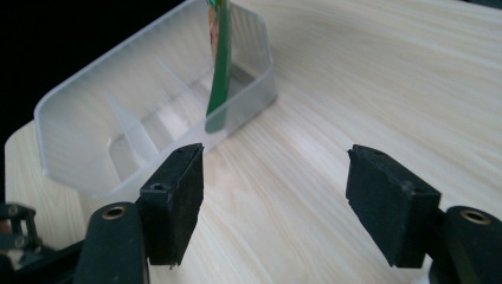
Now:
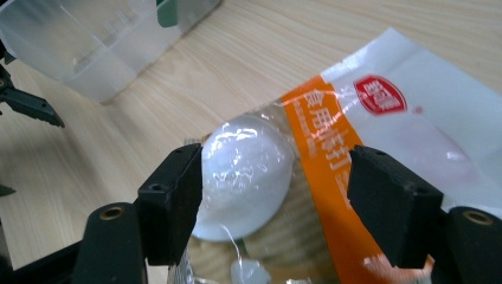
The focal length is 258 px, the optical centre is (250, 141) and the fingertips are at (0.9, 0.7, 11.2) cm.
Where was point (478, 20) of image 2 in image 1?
out of view
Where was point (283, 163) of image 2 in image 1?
out of view
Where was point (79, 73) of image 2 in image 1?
[119, 187]
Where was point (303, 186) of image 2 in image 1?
out of view
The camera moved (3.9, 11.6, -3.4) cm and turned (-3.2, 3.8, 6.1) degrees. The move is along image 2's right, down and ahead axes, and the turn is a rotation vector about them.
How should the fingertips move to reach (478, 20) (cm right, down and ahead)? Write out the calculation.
Match in image 1: out of view, so can't triangulate
Estimated depth ≈ 21.4 cm
Right of the camera ≈ 19.1 cm
Down from the camera ≈ -10.1 cm
Offset = (right, down, depth) − fingertips = (19.1, -10.1, 21.4) − (0.9, 0.7, 11.2) = (18.2, -10.8, 10.2) cm
Would closing now pinch that exact spot? no
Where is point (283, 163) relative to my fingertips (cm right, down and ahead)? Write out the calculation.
Match in image 1: out of view, so can't triangulate
Estimated depth ≈ 16.5 cm
Right of the camera = (x − centre x) × depth ÷ focal length = (283 − 250) × 16.5 ÷ 258 = 2.1 cm
Down from the camera = (y − centre y) × depth ÷ focal length = (163 − 141) × 16.5 ÷ 258 = 1.4 cm
Offset = (right, down, depth) − fingertips = (2.1, 1.4, 16.5) − (0.9, 0.7, 11.2) = (1.2, 0.7, 5.3) cm
Would closing now pinch that exact spot? no
